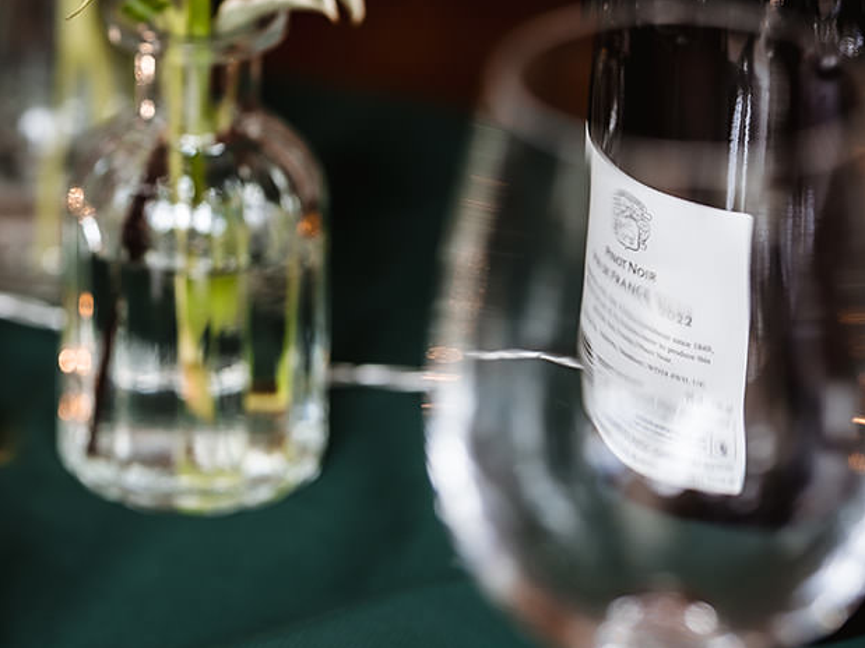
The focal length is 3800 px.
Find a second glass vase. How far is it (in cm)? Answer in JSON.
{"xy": [193, 286], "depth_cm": 83.2}
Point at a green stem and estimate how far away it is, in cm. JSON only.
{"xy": [193, 185], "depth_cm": 83.2}
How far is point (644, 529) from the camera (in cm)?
65.4
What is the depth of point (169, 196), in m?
0.83
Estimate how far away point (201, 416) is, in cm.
84.4
